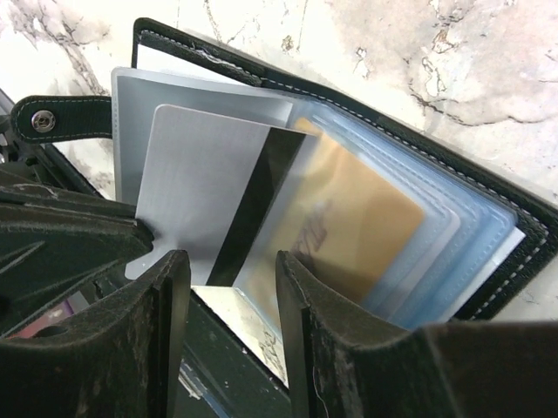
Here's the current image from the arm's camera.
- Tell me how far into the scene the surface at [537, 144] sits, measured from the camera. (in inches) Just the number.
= 3.9
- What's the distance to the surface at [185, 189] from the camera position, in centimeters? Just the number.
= 12.5
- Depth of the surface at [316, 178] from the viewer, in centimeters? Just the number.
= 12.9
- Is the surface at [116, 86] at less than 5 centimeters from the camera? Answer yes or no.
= No.
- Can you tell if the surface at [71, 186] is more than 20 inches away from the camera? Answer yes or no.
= No.
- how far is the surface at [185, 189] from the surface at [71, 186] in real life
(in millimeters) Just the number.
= 220
